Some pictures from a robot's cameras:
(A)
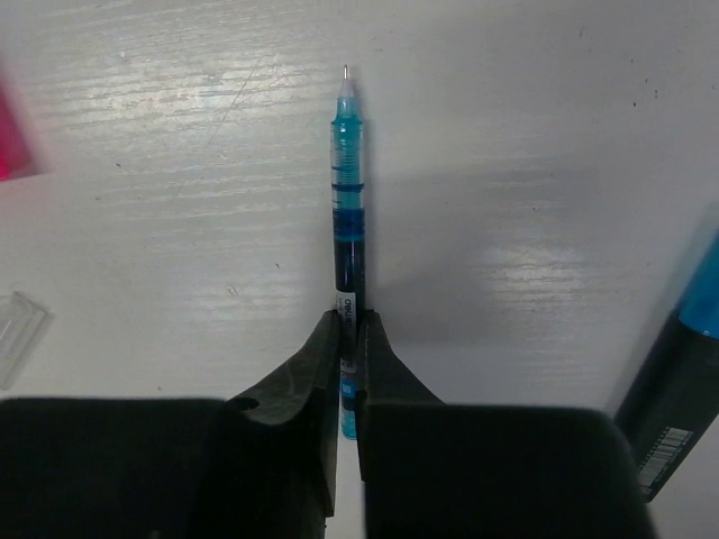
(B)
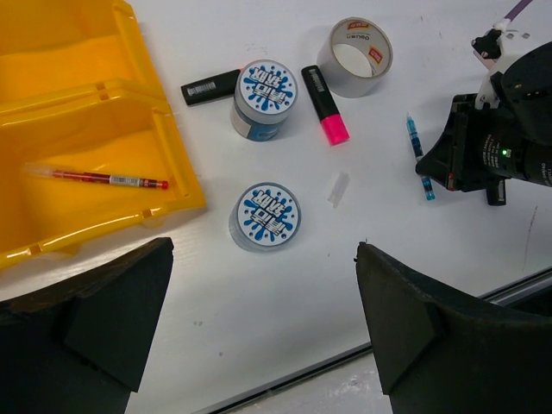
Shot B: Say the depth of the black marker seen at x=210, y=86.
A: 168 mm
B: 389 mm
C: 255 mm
B
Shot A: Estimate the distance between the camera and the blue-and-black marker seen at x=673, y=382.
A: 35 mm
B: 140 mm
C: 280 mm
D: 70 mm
B
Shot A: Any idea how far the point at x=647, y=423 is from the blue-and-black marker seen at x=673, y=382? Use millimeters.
18 mm.
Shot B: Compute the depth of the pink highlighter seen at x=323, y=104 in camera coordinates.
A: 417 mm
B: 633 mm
A
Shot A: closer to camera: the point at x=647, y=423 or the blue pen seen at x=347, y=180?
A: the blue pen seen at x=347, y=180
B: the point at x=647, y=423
A
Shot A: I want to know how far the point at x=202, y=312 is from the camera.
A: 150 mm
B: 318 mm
A
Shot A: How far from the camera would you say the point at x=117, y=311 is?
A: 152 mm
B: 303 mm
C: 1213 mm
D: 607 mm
A
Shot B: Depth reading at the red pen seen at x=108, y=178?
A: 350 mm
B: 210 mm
A
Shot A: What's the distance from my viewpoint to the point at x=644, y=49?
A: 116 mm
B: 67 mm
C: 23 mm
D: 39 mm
A
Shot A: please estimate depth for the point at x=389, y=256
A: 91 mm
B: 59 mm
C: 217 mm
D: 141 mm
D
